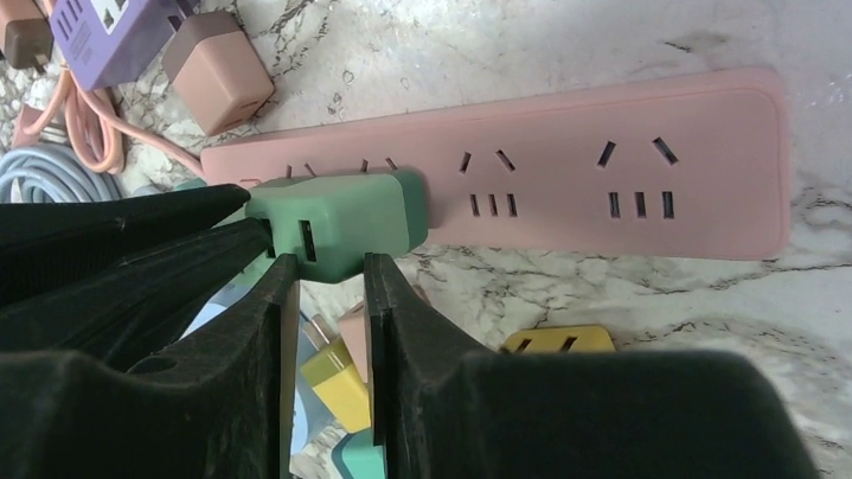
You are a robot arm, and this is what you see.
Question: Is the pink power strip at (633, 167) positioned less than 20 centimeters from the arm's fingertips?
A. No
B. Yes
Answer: B

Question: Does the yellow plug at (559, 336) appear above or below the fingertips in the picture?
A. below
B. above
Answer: A

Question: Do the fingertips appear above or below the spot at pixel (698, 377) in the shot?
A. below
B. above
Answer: B

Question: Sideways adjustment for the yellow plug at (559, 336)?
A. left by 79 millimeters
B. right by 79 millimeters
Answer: B

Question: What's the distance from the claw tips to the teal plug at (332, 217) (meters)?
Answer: 0.015 meters

